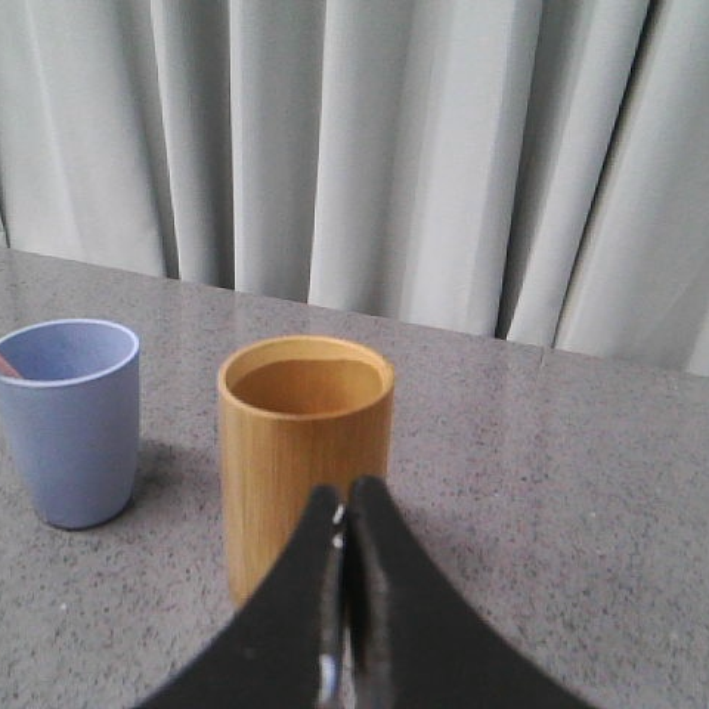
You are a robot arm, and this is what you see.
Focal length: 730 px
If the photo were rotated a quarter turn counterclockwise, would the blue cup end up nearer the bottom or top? bottom
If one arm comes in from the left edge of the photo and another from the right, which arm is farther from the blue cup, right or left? right
